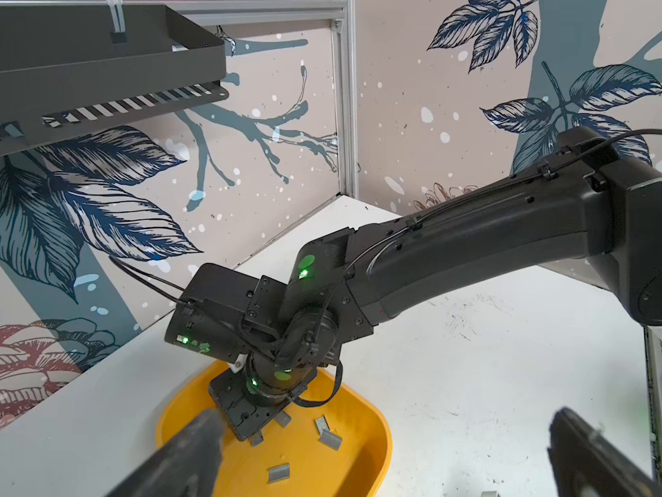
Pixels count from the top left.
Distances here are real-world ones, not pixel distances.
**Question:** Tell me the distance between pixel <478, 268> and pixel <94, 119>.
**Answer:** About 15.1 inches apart.

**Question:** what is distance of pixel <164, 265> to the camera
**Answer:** Looks like 24.7 inches.

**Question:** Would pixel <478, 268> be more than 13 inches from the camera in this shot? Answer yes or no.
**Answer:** No

